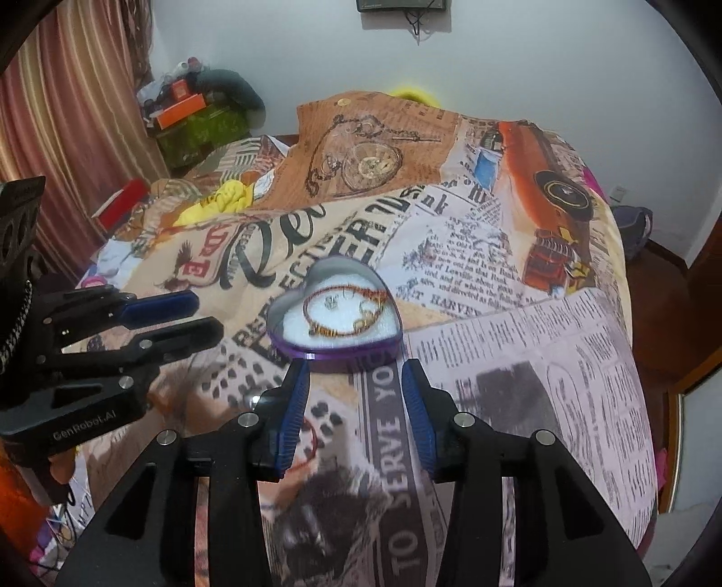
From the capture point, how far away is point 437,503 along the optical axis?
12.5 centimetres

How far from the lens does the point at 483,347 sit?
207 millimetres

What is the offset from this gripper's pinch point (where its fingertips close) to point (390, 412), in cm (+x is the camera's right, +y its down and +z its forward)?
(2.6, 4.3, 5.2)

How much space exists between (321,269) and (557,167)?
60.8cm

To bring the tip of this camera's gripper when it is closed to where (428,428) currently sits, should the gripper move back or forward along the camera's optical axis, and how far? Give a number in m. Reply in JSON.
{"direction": "back", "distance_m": 0.052}

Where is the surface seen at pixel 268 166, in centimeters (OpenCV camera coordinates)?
(-30.2, -47.8, 90.0)

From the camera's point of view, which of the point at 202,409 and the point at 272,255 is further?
the point at 272,255

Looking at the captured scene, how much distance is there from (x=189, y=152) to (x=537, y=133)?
1.660m

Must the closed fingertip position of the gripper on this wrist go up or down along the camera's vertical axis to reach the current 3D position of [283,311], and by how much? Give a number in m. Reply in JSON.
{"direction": "up", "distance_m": 0.026}

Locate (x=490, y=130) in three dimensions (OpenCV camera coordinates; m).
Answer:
(0.368, -0.444, 0.576)

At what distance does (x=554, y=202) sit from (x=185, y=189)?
1102mm

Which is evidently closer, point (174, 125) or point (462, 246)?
point (462, 246)

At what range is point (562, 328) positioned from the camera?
20.5cm

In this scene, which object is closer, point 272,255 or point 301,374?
point 301,374

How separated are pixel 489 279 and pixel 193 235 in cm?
38.6

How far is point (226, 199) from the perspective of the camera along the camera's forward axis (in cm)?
57.3

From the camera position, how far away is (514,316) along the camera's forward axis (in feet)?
0.733

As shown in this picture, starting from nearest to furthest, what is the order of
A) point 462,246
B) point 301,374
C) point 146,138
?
point 301,374 → point 462,246 → point 146,138

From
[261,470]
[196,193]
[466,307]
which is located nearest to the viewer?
[261,470]

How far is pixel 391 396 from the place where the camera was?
191 mm

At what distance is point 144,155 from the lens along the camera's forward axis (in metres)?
1.234

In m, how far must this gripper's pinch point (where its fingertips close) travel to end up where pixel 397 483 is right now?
0.083

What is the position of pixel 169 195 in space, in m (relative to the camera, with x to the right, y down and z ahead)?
(-0.652, -0.369, 0.794)

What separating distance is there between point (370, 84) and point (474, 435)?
1524 mm

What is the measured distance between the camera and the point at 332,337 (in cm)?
20.1

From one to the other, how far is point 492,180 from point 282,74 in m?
1.413

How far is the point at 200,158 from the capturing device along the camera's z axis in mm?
1134
